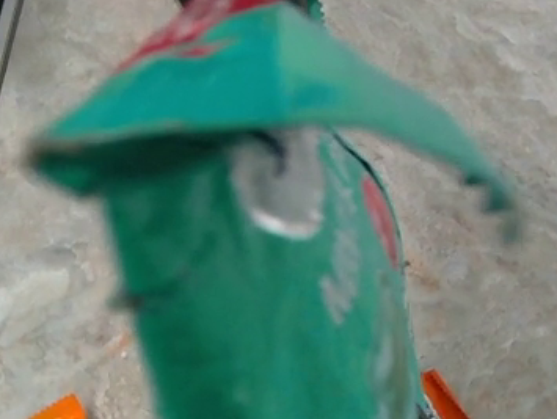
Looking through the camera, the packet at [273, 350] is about 0.057 meters away.
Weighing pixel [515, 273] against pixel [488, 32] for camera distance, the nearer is pixel [515, 273].
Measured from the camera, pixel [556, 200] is 0.451 meters away.
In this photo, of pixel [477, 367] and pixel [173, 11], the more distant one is pixel [173, 11].
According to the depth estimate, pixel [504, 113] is 0.494 meters from the camera.
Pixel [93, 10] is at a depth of 0.487 meters.
